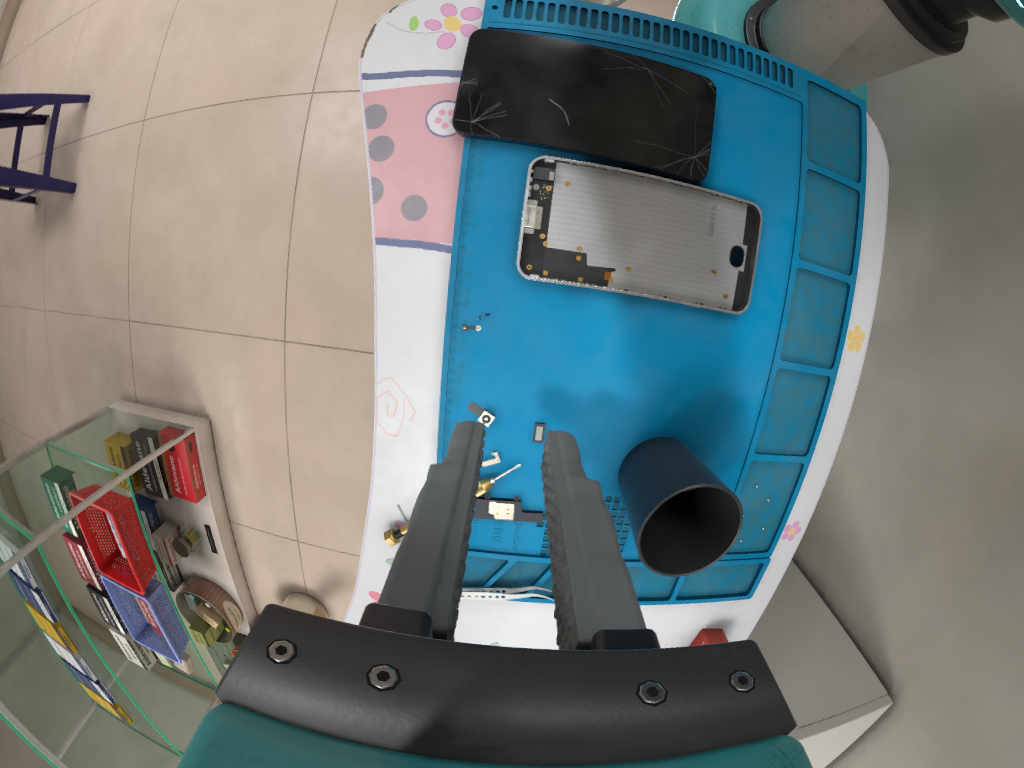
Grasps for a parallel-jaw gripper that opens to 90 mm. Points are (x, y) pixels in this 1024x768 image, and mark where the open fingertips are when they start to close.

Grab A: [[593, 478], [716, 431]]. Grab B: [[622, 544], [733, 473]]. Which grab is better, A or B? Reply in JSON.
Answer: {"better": "B", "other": "slips"}

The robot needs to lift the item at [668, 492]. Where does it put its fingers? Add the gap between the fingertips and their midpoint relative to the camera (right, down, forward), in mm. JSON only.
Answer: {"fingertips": [[616, 541], [733, 468]], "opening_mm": 89, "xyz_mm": [105, 78, 254]}

